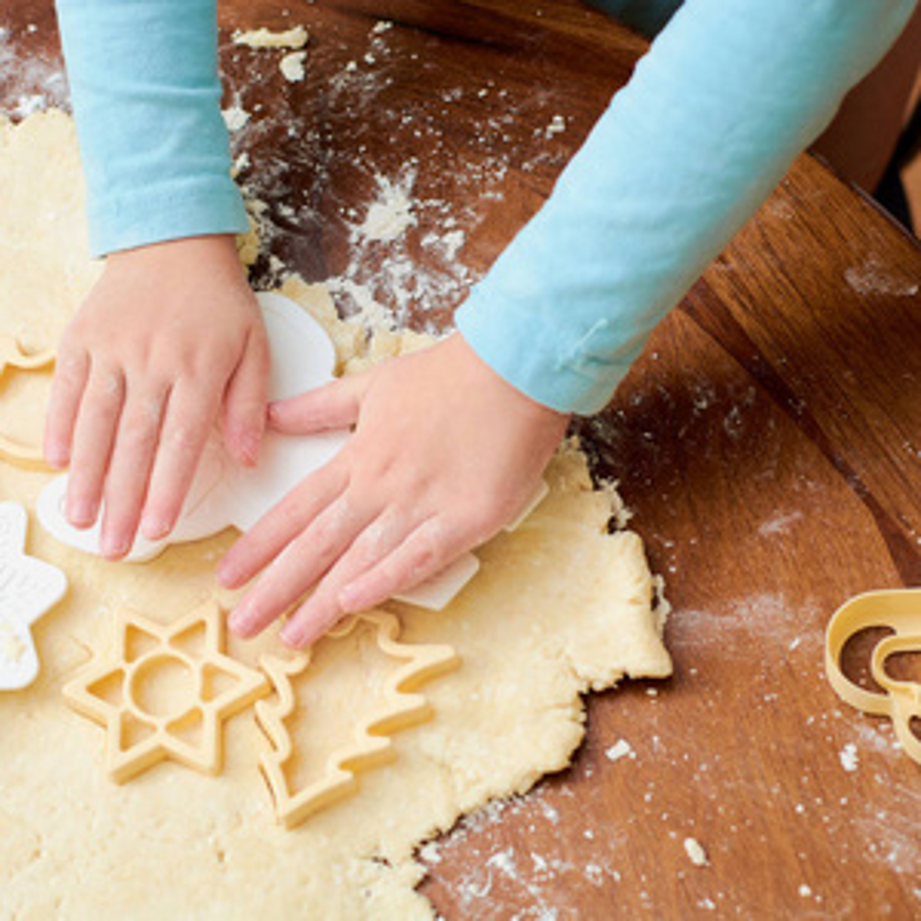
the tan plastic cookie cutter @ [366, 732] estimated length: 7.1 cm
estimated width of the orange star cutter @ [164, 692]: 5.6 cm
